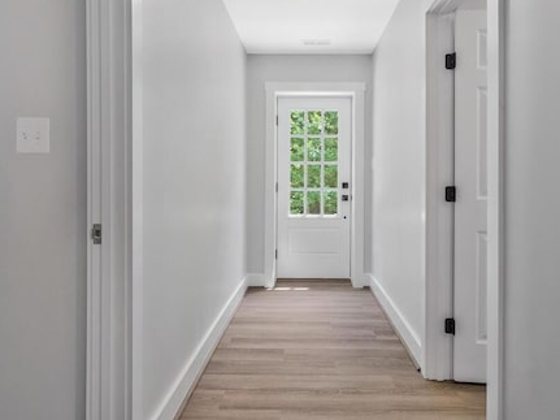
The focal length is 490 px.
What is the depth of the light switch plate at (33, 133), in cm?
171.3
